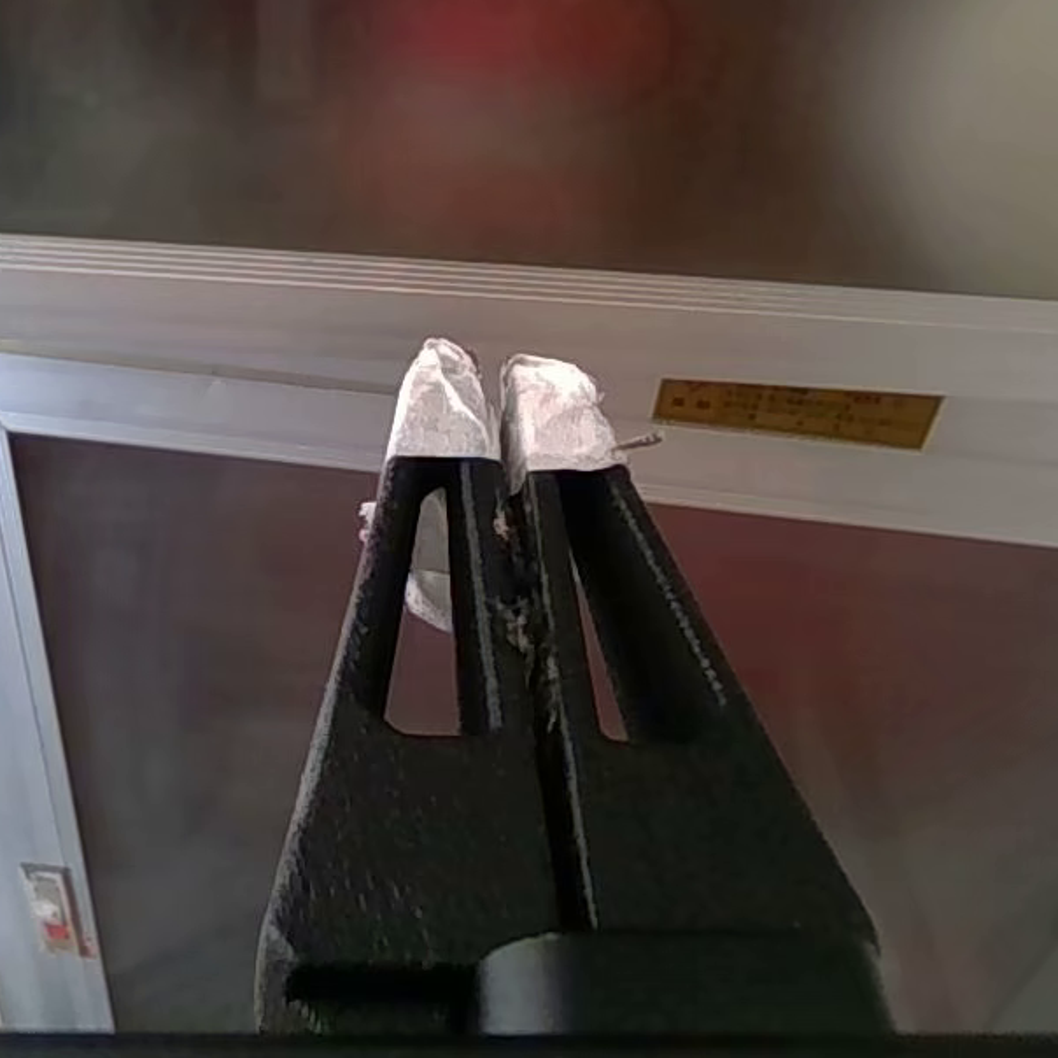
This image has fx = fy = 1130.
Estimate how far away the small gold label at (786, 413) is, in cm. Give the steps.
Actual size ≈ 9.0 cm
Endpoints: (654, 405), (934, 423)
Size in pixels = √((934 − 654)² + (423 − 405)²) = 281 px
Distance from the camera = focal length × actual size ÷ size in pixels = 1130 × 9.0 ÷ 281 = 36.2 cm
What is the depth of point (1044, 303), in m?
0.350
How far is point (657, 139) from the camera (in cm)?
33.5
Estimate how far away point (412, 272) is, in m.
0.362
